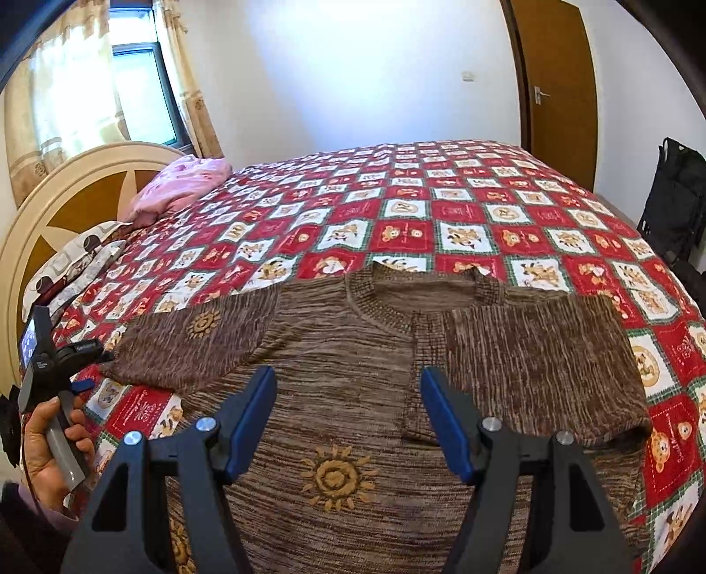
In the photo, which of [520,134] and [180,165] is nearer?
[180,165]

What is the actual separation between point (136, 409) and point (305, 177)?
0.823 m

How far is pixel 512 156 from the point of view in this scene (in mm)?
696

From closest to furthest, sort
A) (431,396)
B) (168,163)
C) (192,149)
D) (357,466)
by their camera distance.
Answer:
(431,396) → (357,466) → (168,163) → (192,149)

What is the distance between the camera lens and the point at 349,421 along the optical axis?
0.193 metres

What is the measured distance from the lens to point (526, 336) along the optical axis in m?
0.210

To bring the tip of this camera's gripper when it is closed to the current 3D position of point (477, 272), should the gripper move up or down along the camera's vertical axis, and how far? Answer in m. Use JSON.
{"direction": "up", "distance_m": 0.071}

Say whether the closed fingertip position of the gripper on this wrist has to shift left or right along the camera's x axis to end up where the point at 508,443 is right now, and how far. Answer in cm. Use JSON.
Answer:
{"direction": "right", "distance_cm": 4.6}

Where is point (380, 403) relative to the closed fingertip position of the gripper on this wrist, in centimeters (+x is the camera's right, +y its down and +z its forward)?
(2.6, 4.2, 7.0)

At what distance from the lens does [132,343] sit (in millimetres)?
325

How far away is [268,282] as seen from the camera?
377mm

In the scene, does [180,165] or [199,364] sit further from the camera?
[180,165]

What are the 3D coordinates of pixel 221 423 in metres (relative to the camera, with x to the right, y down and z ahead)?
(-0.039, 0.038, 0.073)

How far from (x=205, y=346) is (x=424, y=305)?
0.260m

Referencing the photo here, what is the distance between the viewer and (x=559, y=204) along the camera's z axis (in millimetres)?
411

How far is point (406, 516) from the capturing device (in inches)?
5.18

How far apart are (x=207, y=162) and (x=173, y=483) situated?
1549 mm

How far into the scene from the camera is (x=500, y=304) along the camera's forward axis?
0.819 feet

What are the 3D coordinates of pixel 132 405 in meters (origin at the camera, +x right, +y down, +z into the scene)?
(-0.262, 0.128, 0.239)

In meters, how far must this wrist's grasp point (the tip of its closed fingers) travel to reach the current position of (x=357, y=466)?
0.088

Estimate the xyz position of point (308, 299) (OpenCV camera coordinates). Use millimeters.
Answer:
(-43, -3, 311)

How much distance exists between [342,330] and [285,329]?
6.1cm

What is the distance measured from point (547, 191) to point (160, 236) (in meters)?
1.148

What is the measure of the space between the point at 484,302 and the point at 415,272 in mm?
100

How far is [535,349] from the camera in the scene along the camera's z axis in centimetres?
19.5

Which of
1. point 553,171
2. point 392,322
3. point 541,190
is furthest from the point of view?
point 553,171

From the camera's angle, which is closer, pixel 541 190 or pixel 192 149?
pixel 541 190
